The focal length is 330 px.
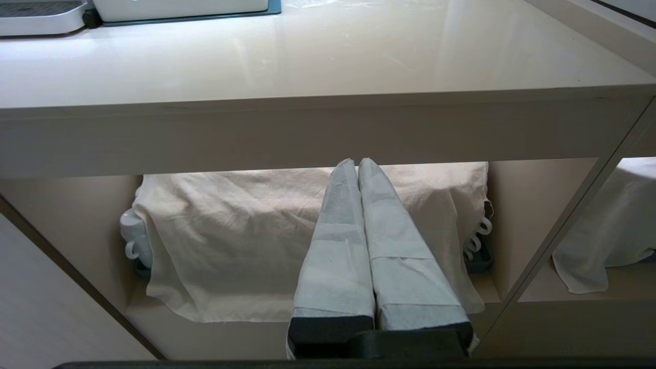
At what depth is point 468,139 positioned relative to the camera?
1.287 feet

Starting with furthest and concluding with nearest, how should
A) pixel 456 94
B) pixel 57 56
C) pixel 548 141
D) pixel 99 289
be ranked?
pixel 99 289
pixel 57 56
pixel 548 141
pixel 456 94

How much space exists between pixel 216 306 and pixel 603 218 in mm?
812

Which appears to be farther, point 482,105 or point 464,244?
point 464,244

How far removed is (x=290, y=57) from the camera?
423mm

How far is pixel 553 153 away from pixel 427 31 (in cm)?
24.0

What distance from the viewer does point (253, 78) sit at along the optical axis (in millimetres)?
382

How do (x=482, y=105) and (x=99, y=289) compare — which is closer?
(x=482, y=105)

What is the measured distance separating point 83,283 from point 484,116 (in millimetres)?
697

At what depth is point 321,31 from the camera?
0.491 metres

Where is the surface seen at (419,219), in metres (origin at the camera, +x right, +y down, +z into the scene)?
(0.174, 0.060, 0.641)

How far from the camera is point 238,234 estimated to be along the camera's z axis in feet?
2.212

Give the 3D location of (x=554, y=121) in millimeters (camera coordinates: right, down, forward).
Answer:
(257, -76, 378)

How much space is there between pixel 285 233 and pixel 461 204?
34.9 cm

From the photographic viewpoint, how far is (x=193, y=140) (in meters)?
0.383

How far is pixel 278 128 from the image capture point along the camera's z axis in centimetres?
37.4

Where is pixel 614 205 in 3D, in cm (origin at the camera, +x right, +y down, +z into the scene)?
(55.8, 3.4, 64.8)

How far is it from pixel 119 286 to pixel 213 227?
0.237 meters

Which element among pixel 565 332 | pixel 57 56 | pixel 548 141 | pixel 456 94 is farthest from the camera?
pixel 565 332

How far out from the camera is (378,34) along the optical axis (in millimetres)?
476

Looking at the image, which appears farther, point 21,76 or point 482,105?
point 21,76

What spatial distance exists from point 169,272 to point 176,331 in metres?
0.161

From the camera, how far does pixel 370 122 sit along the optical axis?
0.372 metres
